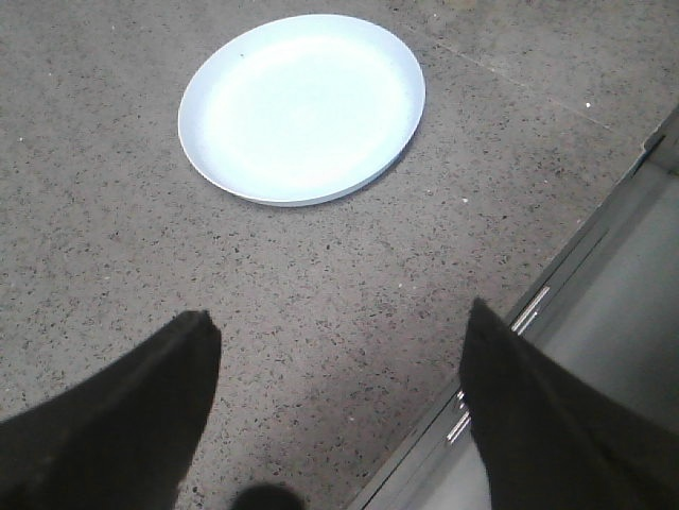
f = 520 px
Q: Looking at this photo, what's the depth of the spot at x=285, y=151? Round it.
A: The camera is 38 centimetres from the spot at x=285, y=151.
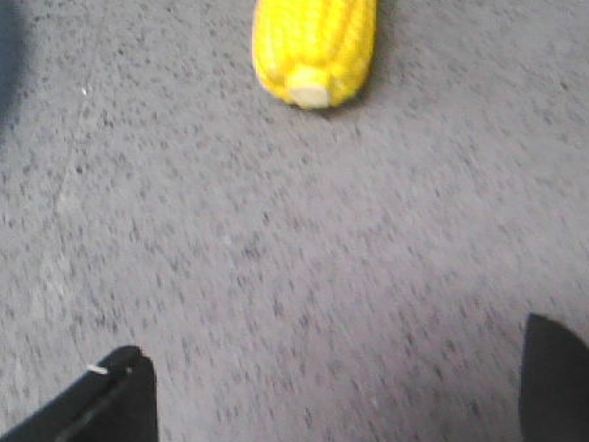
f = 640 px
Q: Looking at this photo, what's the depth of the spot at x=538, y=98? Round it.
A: The camera is 28 centimetres from the spot at x=538, y=98.
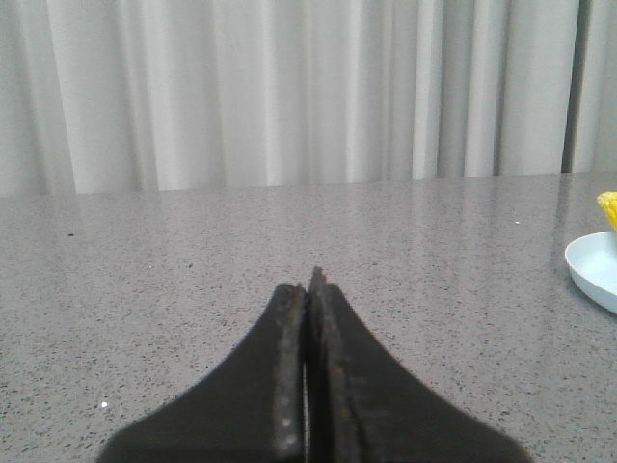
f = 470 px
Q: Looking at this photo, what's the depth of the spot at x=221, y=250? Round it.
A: The camera is 49 centimetres from the spot at x=221, y=250.
